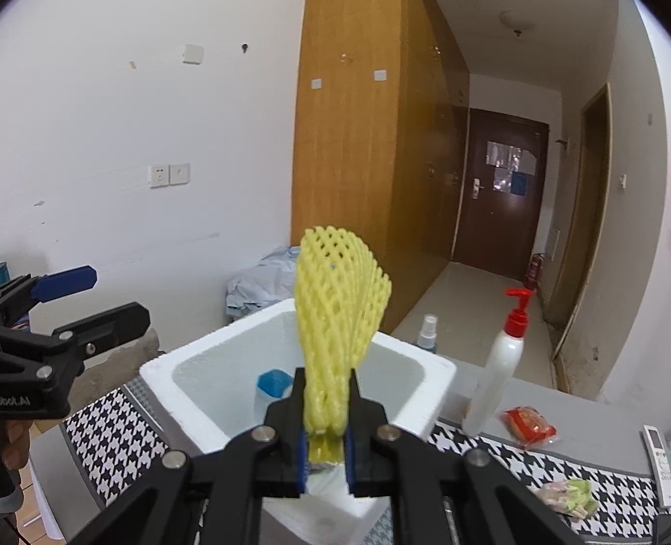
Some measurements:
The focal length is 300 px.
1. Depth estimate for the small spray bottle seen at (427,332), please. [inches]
14 inches, roughly.
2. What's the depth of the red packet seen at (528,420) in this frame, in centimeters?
Estimated at 31 centimeters.
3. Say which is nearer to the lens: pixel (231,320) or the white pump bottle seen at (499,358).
The white pump bottle seen at (499,358), it seems.
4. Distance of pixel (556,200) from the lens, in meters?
It's 2.67 meters away.
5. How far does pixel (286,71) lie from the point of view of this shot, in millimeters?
About 1302 millimeters.
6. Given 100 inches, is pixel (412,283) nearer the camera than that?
Yes
